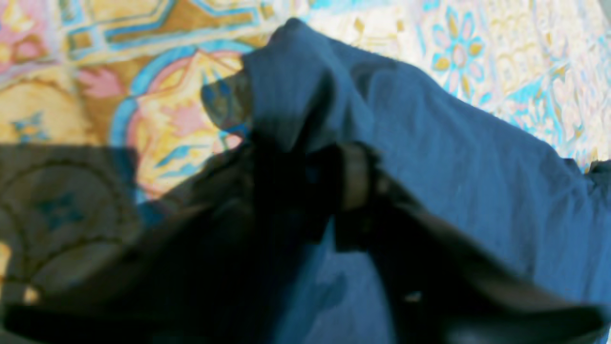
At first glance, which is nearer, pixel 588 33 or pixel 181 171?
pixel 181 171

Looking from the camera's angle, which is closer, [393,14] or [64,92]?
[64,92]

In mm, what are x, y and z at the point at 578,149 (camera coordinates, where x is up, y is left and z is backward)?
(27, -288, -274)

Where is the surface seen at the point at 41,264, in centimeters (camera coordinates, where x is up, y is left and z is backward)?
(-3.0, 8.9, -8.4)

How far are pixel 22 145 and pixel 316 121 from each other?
104 mm

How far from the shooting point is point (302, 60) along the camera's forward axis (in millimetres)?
115

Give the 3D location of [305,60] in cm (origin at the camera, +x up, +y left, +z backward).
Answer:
(5.1, 0.2, -11.6)

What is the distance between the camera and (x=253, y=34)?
0.12 metres

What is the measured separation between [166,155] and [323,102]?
2.73 inches

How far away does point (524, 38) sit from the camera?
230mm

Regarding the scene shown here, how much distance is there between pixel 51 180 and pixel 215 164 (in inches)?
2.10

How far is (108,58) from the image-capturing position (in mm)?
95

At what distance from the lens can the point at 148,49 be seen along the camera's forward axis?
101mm

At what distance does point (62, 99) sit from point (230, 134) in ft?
0.19

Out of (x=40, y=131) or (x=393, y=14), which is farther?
(x=393, y=14)

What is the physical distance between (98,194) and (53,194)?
0.041 ft

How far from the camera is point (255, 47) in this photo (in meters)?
0.12

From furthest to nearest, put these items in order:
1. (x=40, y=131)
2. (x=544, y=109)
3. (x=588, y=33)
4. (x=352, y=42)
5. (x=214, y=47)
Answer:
(x=588, y=33) > (x=544, y=109) > (x=352, y=42) > (x=214, y=47) > (x=40, y=131)

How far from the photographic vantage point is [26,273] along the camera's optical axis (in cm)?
8.3

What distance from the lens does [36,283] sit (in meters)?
0.08

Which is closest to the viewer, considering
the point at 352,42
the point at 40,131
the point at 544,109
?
the point at 40,131

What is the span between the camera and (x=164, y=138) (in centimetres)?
10.2

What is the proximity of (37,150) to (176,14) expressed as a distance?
0.07 m
